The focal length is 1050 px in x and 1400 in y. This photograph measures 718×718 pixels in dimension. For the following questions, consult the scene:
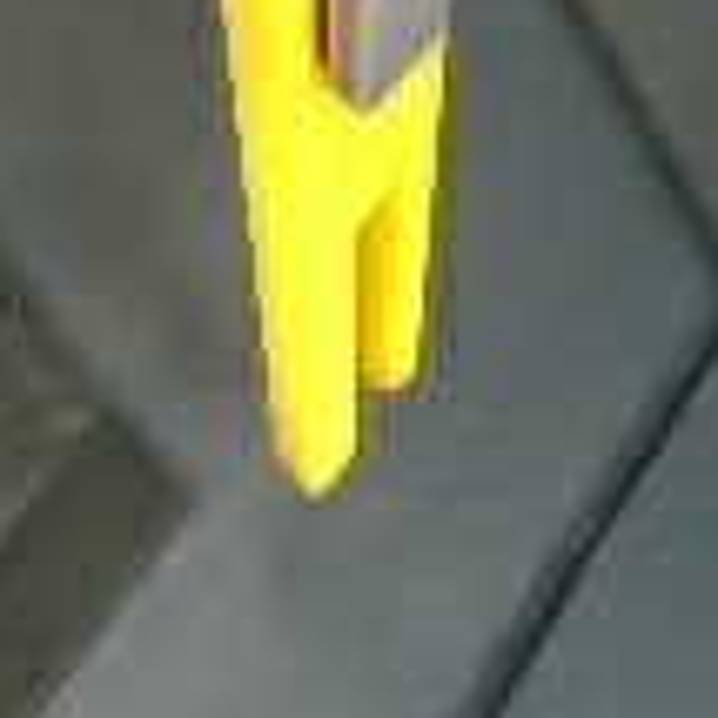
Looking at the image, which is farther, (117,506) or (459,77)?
(459,77)

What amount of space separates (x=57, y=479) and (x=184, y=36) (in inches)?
4.50

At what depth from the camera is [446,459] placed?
1.225ft

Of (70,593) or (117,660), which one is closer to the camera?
(70,593)

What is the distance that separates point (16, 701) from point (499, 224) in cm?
20.5

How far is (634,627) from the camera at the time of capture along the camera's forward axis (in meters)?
0.373

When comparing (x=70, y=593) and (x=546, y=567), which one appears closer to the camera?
(x=70, y=593)

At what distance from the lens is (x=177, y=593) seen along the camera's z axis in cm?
33.3

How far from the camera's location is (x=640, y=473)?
40.7 centimetres

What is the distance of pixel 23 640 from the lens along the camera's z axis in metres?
0.287

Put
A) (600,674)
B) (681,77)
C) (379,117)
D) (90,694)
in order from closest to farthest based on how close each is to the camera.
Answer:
(379,117) < (90,694) < (600,674) < (681,77)

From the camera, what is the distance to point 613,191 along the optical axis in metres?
0.406

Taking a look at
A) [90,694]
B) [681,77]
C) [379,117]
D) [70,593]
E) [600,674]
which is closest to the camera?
[379,117]

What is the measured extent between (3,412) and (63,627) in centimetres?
5.2

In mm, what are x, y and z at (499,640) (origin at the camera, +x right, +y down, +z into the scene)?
(48, 73, 381)

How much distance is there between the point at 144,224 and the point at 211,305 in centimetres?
2.9

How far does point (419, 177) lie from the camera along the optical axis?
0.680 feet

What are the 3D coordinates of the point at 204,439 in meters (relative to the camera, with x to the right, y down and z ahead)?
(-0.050, 0.019, 0.337)

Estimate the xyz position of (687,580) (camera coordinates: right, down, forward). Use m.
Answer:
(0.112, 0.056, 0.378)

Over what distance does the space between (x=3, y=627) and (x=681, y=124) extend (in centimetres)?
27.5

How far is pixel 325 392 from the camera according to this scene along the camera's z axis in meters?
0.224

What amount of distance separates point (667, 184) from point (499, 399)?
99 millimetres

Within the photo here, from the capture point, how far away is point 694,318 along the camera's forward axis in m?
0.420
